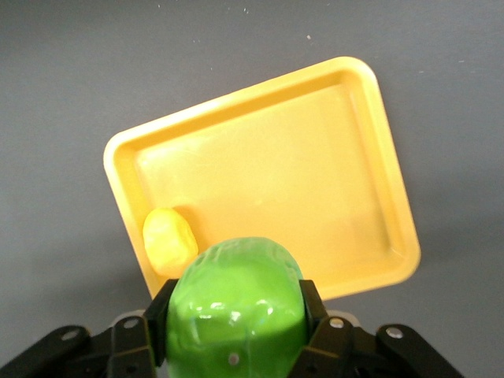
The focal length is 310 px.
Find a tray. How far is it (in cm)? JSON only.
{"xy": [286, 159], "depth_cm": 36.7}
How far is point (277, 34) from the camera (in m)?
0.35
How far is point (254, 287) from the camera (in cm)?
12.1
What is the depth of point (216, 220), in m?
0.39
